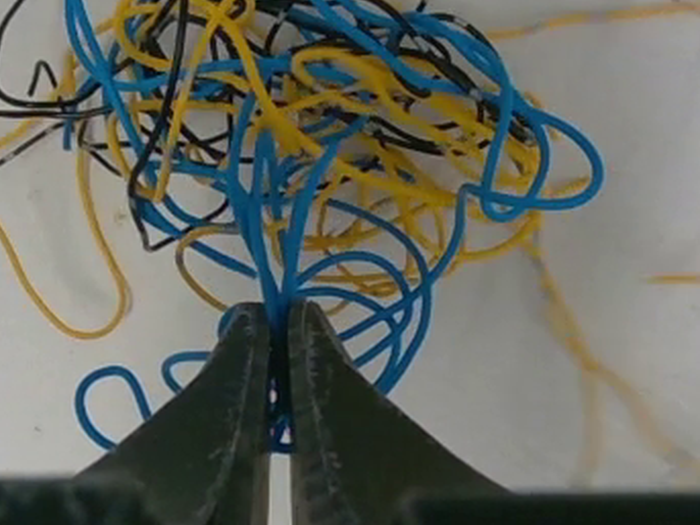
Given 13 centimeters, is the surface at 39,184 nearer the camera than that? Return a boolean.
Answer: false
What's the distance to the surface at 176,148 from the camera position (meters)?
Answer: 0.202 meters
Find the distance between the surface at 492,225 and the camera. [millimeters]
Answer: 211 millimeters
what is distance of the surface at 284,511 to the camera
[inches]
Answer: 3.5 inches
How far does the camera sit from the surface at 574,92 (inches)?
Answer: 7.8 inches
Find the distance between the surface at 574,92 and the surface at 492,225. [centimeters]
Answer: 3.6 centimeters
